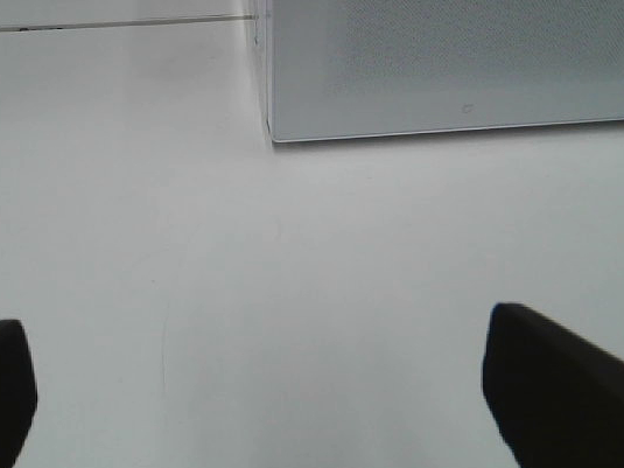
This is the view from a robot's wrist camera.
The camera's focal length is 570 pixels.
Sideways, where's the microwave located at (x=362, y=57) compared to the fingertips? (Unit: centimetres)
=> Right 8.5 centimetres.
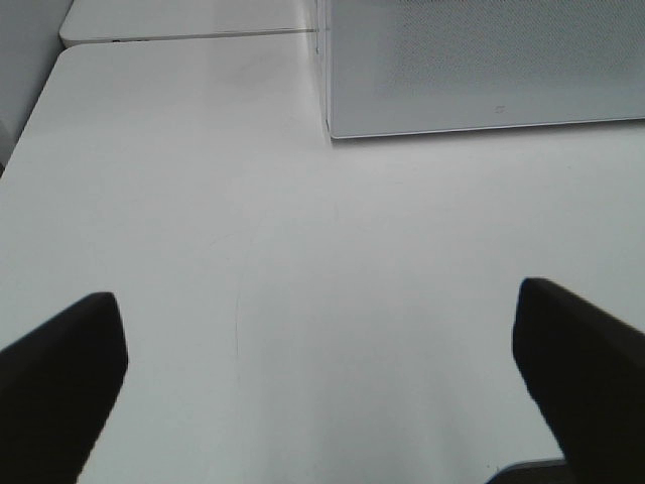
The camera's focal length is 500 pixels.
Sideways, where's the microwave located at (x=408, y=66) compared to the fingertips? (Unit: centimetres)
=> Right 8.5 centimetres.
